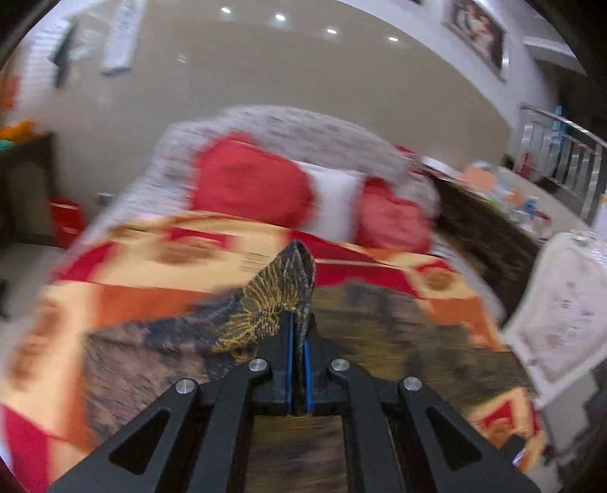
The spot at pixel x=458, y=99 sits 1.016 metres from the camera.
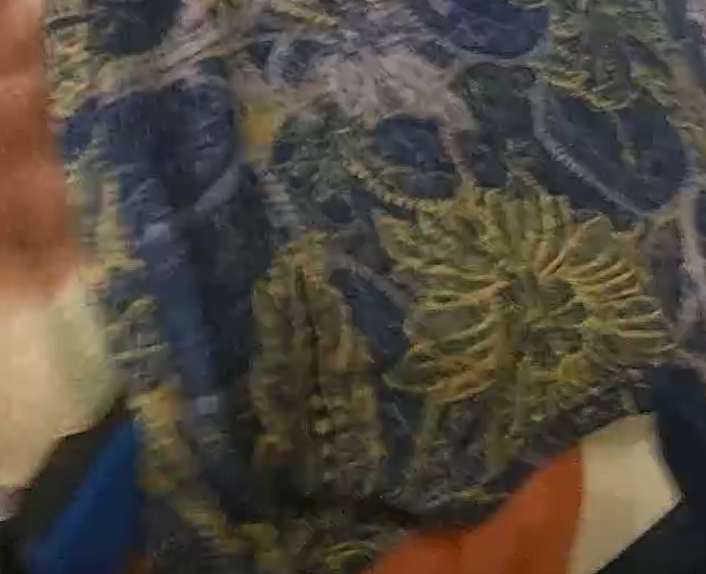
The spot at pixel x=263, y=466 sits 0.114 metres from the camera.
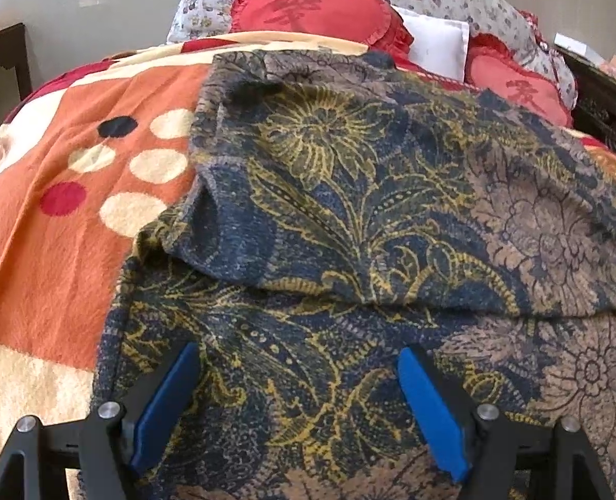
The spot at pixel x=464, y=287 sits 0.141 metres from the camera.
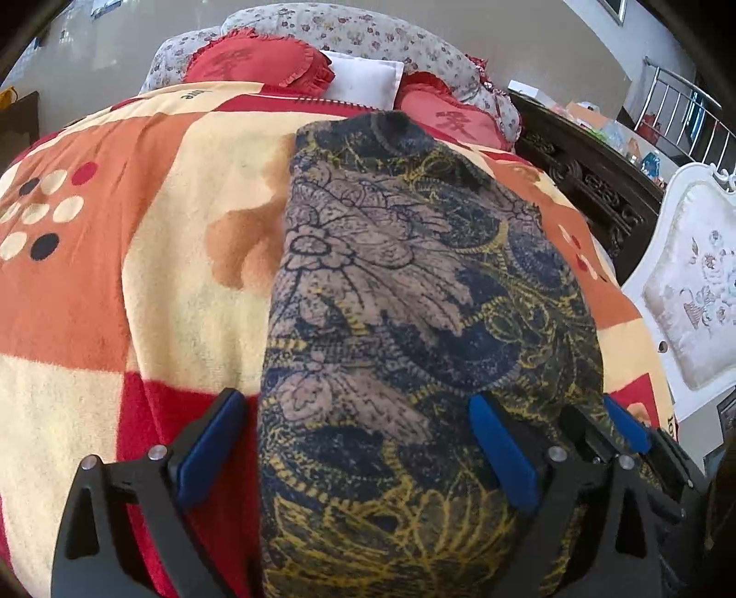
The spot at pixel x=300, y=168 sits 0.161 metres from the camera.
